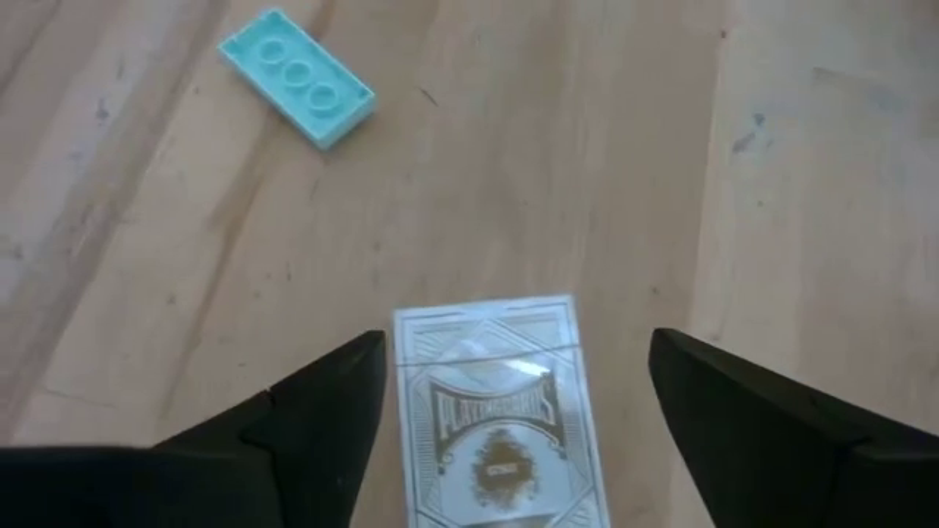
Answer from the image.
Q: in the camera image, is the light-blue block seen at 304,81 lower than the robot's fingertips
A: No
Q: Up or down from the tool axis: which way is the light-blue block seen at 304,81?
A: Up
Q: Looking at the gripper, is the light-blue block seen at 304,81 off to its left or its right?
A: Left
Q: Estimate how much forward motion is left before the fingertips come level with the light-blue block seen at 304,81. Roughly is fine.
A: 12 cm
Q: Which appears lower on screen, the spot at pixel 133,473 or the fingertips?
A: The spot at pixel 133,473
